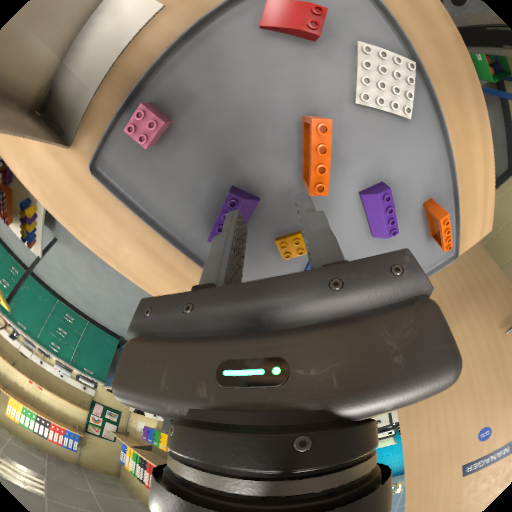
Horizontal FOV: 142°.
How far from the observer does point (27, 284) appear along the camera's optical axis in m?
1.58

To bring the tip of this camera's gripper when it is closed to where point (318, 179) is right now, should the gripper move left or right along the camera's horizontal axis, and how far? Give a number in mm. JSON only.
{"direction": "right", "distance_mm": 39}

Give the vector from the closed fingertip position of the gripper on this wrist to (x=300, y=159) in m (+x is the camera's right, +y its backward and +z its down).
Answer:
(0.032, -0.027, -0.059)

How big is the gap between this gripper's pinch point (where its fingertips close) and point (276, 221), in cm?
7.5

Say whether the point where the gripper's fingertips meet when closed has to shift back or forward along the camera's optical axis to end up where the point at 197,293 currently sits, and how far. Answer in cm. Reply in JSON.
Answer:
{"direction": "back", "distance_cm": 7.6}

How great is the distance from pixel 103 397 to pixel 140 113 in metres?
4.05

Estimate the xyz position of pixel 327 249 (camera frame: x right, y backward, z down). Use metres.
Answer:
(0.032, -0.088, -0.003)

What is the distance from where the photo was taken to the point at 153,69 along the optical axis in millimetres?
110

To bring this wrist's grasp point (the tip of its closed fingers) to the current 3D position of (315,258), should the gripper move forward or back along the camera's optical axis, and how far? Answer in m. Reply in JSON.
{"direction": "back", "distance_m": 0.062}

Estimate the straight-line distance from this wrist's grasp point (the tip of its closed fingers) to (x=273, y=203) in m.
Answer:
0.06

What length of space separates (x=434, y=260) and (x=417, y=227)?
9.9 centimetres

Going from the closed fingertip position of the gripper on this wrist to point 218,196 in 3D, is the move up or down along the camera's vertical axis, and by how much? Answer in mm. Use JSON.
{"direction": "up", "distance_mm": 30}

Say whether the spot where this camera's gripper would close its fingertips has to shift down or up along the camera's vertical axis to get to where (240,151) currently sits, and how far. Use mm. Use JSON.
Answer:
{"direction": "up", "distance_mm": 65}

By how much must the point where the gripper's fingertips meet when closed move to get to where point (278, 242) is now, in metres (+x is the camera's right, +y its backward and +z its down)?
(0.015, -0.084, 0.016)

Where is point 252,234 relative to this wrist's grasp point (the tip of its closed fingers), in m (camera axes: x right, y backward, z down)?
(-0.014, -0.086, 0.007)

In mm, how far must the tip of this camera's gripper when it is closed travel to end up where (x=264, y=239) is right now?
91

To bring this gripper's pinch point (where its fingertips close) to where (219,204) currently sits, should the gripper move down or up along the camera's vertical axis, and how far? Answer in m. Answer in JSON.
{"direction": "up", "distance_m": 0.023}

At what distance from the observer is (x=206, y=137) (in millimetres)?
163

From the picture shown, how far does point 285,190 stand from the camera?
0.20 m

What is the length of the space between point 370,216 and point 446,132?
13.9cm
